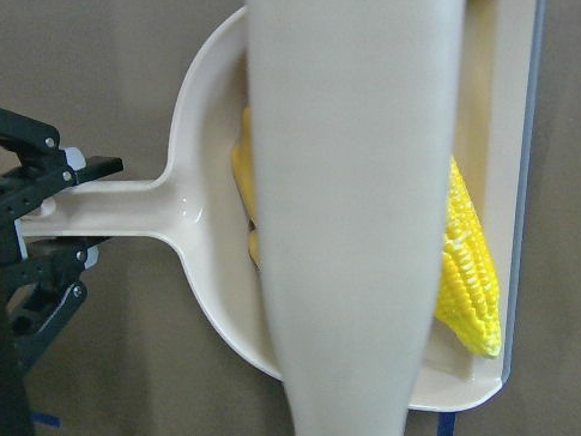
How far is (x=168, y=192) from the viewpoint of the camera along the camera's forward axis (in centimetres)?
29.8

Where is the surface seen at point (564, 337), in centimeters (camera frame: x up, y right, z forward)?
(-6.5, 14.8, 29.7)

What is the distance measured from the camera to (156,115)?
0.351 m

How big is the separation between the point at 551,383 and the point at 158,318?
25.4cm

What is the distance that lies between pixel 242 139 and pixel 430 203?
22.3 centimetres

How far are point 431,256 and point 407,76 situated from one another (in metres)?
0.033

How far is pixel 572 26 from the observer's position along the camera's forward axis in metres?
0.262

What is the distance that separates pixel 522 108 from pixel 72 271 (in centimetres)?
23.8

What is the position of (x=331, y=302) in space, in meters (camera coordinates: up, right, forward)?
(-0.015, 0.007, 0.101)

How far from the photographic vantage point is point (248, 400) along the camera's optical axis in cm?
38.0

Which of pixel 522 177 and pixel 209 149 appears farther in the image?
pixel 209 149

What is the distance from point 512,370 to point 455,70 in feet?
0.858

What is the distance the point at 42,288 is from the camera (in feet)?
0.890

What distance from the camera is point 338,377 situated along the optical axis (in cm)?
10.5

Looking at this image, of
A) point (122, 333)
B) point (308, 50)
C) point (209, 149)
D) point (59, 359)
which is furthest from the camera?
point (59, 359)

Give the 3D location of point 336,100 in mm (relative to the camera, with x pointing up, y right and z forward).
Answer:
(20, 8, 92)

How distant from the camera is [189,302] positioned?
0.377m

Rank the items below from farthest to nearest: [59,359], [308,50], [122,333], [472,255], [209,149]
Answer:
[59,359] → [122,333] → [209,149] → [472,255] → [308,50]

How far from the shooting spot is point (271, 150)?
10.0 cm

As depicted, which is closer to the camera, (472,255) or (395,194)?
(395,194)

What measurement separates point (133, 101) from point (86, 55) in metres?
0.043

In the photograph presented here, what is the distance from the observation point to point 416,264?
0.099 metres

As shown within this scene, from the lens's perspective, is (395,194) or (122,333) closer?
(395,194)
